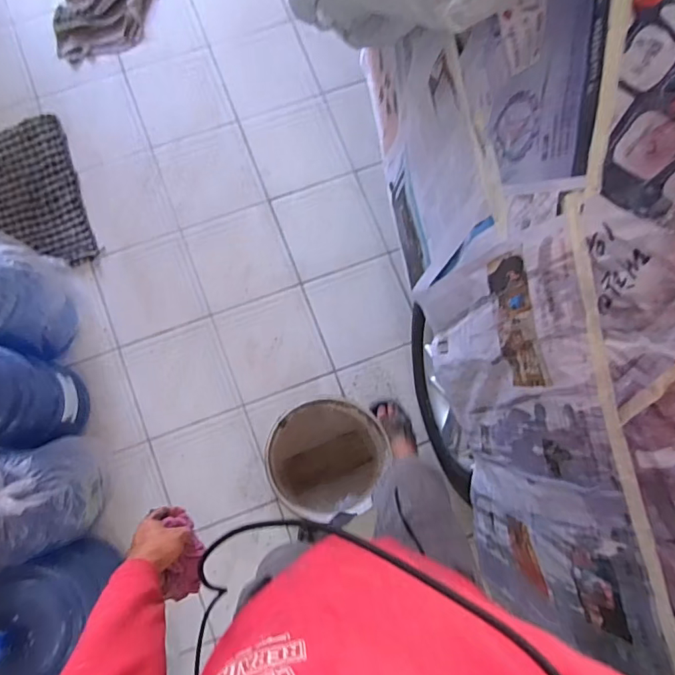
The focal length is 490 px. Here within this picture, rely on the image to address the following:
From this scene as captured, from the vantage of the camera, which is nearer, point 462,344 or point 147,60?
point 462,344

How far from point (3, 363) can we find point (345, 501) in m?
0.854

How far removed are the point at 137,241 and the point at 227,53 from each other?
69.2cm

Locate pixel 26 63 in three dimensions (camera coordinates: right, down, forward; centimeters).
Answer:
(-100.8, -87.5, 158.2)

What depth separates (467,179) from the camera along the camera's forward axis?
2.946 feet

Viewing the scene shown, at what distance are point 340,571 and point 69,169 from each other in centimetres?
156.5

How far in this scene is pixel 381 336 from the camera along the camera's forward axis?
151.4 cm

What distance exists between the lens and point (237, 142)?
161.0 centimetres

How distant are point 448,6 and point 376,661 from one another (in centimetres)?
76.8

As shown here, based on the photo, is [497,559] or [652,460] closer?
[652,460]

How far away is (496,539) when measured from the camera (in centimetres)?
103.8

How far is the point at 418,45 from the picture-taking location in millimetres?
1027

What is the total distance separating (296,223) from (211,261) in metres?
0.289

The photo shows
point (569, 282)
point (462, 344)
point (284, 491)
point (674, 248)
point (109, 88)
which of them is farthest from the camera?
point (109, 88)

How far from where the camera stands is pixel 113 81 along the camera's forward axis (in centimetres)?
160.1

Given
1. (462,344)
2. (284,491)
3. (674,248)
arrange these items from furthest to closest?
(284,491), (462,344), (674,248)

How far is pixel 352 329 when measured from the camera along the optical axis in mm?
1509

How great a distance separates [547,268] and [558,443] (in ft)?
0.841

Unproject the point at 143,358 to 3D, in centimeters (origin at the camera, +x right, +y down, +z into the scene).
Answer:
(-59.0, 7.0, 144.7)

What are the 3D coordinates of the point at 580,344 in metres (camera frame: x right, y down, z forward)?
(0.316, 0.014, 0.676)

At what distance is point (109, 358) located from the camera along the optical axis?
143.0cm

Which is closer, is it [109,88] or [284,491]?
[284,491]

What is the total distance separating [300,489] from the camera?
1.214 metres
